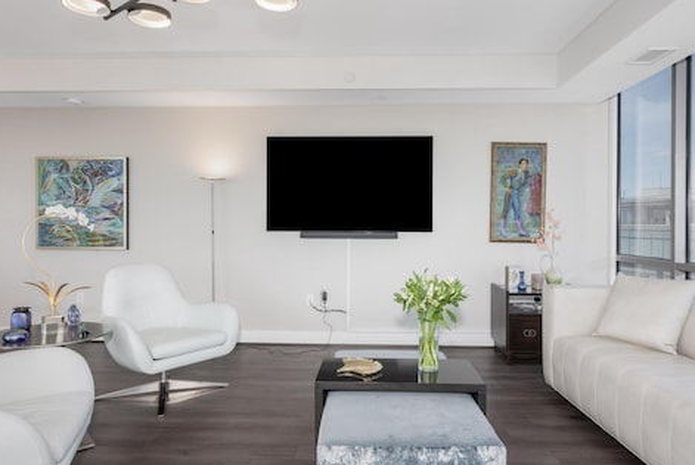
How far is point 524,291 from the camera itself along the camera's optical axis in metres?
4.30

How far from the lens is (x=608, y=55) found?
3.35 m

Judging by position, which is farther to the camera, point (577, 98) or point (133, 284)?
point (577, 98)

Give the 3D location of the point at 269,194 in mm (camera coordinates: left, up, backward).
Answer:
(749, 368, -4634)

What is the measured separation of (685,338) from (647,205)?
1.94 metres

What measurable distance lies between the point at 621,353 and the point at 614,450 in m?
0.52

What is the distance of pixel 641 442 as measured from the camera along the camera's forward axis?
2.23 meters

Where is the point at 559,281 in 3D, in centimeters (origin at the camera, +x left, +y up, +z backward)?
(-182, -42, -409)

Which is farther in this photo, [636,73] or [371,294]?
[371,294]

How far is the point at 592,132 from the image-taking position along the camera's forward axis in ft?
15.4

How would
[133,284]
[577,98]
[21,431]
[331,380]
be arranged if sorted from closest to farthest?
[21,431]
[331,380]
[133,284]
[577,98]

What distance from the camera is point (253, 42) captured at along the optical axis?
3.81 meters

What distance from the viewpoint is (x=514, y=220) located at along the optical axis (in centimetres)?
471

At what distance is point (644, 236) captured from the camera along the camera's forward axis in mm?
4332

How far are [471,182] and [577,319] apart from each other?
6.06 ft

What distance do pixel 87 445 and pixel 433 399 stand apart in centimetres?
185

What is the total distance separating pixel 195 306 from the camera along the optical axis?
143 inches

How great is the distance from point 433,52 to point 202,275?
3.05 m

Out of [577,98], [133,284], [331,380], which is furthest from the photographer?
[577,98]

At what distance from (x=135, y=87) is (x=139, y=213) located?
128 centimetres

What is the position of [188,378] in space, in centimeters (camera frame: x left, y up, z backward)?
(122, -112, -372)

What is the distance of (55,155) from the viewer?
4.94m
